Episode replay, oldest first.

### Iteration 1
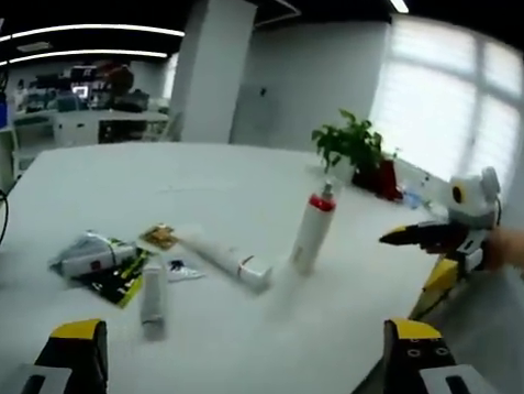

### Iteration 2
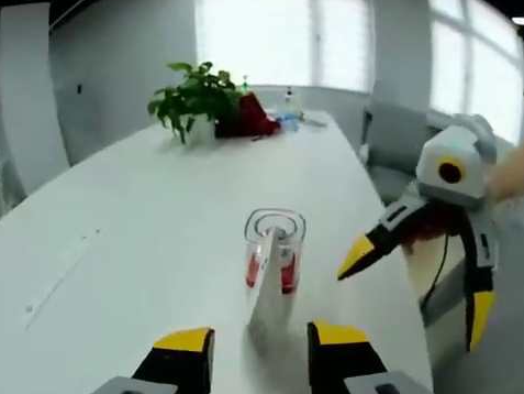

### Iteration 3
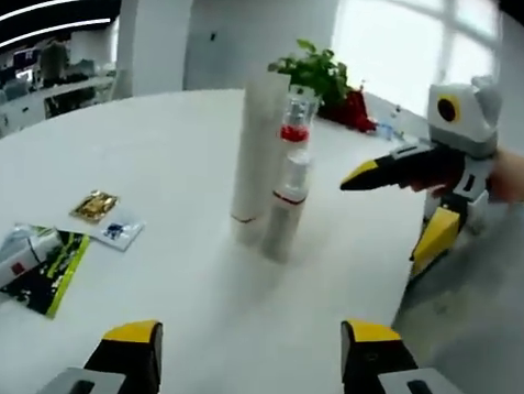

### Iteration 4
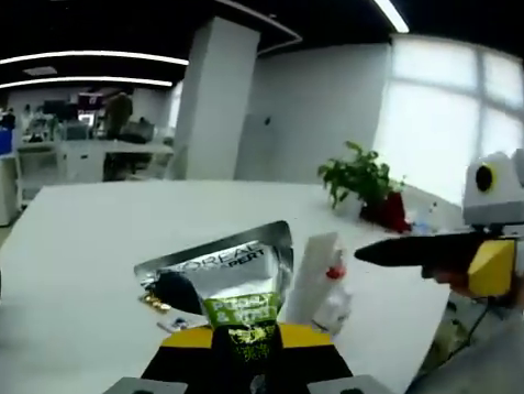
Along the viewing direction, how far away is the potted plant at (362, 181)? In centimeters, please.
Approx. 98.4 centimetres.

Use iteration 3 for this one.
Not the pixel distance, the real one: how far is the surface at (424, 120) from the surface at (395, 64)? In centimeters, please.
Approx. 61.1 centimetres.

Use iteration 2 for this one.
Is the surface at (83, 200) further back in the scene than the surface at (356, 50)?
Nope.

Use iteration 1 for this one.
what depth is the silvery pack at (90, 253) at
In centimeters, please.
Approx. 25.1 centimetres.

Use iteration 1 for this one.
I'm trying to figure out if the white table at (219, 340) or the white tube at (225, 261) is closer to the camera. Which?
The white table.

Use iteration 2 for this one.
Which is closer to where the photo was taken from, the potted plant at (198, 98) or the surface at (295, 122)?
The potted plant at (198, 98).

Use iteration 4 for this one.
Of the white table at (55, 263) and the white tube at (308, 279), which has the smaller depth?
The white tube.

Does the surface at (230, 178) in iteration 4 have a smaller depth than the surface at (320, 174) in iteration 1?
Nope.

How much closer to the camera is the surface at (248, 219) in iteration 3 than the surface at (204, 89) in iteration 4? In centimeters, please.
243.1 centimetres.

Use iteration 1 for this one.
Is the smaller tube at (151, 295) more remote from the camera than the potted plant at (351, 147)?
Nope.

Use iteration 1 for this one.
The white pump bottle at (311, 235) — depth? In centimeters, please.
Approx. 36.2 centimetres.

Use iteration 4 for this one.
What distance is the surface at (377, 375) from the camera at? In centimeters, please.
Approx. 25.2 centimetres.

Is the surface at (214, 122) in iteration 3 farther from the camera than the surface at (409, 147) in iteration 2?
Nope.

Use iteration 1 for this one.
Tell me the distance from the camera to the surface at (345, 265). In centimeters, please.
Approx. 43.8 centimetres.

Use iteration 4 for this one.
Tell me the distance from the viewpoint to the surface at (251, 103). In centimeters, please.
Approx. 384.9 centimetres.

